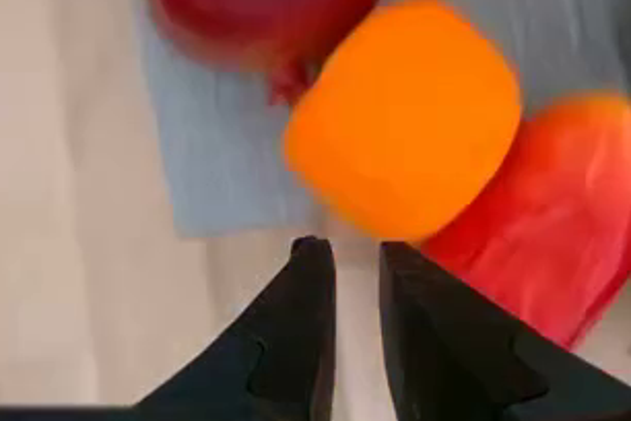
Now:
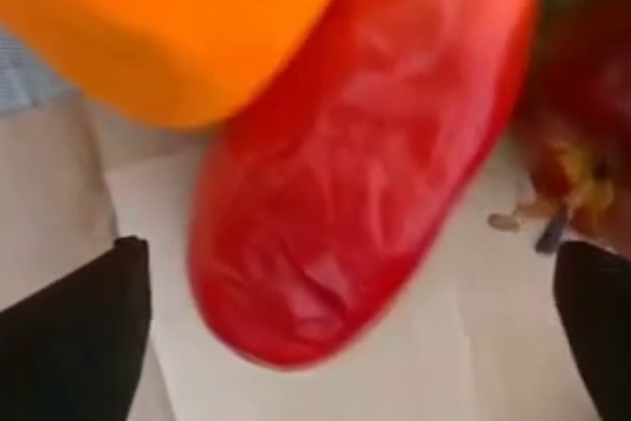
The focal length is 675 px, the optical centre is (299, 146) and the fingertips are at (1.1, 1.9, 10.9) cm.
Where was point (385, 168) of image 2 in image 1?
[537, 284]
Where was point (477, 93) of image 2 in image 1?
[610, 241]
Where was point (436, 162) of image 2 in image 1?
[576, 285]
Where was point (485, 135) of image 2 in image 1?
[617, 272]
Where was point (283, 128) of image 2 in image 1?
[465, 247]
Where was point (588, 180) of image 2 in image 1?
out of view
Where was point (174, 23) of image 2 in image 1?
[403, 173]
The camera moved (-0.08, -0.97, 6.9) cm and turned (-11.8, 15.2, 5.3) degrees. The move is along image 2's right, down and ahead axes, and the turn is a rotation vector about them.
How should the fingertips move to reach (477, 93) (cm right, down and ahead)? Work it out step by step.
Same point in image 1: (610, 241)
Lens distortion: small
With the camera's turn undone = (610, 241) rotated by (11.8, -15.2, -5.3) degrees = (412, 80)
Disparity in x = 412 - 477 = -65 px
Pixels from centre = 412 - 299 = 113 px
Depth = (focal length · move right - pixels from centre · move ahead) / disparity = (675 · (-0.08) - 113 · 6.9) / (-65) = (-54 - 779.7) / (-65) = -833.7 / (-65) = 12.8 cm
Right of the camera = (x - centre x) · depth / focal length = (477 - 299) · 12.8 / 675 = 3.4 cm
Down from the camera = (y - centre y) · depth / focal length = (93 - 146) · 12.8 / 675 = -1.0 cm
Offset = (right, down, depth) - fingertips = (3.4, -1.0, 12.8) - (1.1, 1.9, 10.9) = (2.3, -2.9, 1.9) cm
Between the fingers? no
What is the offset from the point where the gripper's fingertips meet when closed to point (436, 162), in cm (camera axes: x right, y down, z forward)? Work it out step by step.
Same point in image 1: (576, 285)
Lens distortion: too large to triangulate
Estimated depth ≈ 13.5 cm
Right of the camera = (x - centre x) · depth / focal length = (436 - 299) · 13.5 / 675 = 2.7 cm
Down from the camera = (y - centre y) · depth / focal length = (162 - 146) · 13.5 / 675 = 0.3 cm
Offset = (right, down, depth) - fingertips = (2.7, 0.3, 13.5) - (1.1, 1.9, 10.9) = (1.6, -1.6, 2.6) cm
Between the fingers? no
